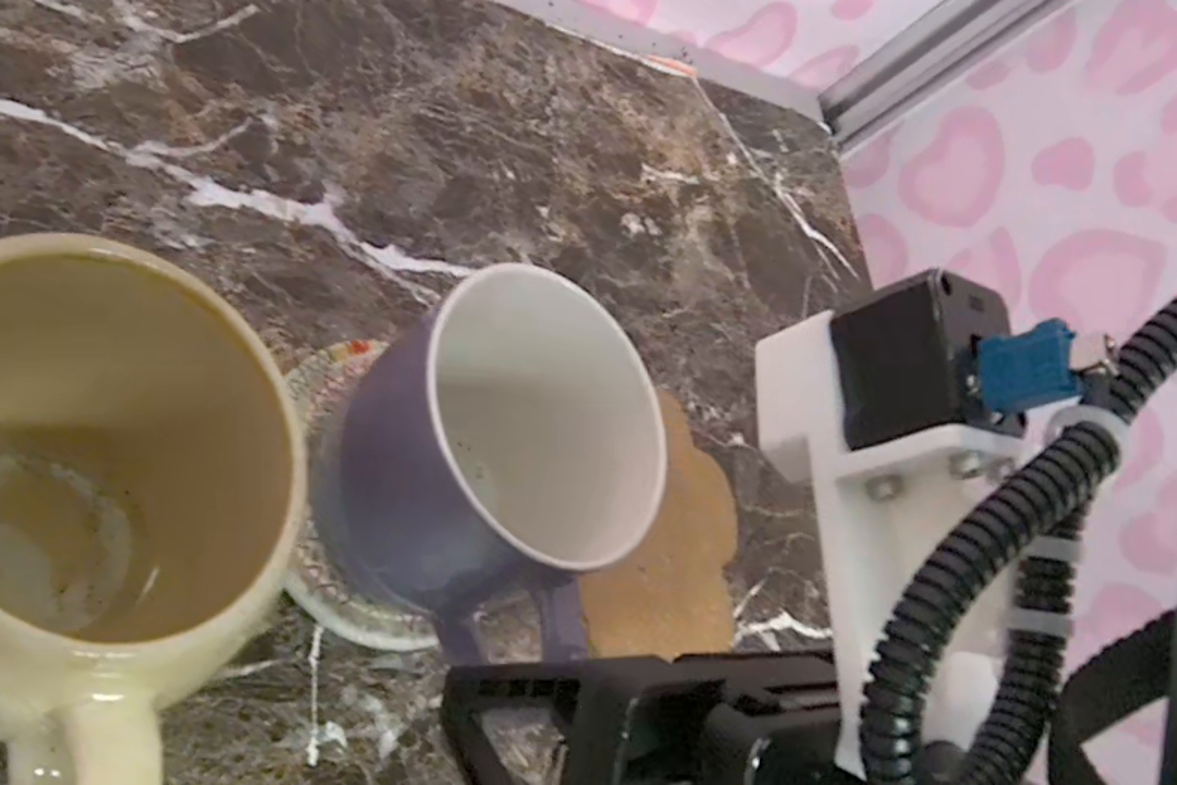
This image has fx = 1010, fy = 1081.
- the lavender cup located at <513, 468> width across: 9.0 cm
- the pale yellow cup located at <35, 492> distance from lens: 27.6 cm
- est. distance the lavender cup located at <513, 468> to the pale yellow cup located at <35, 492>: 14.5 cm
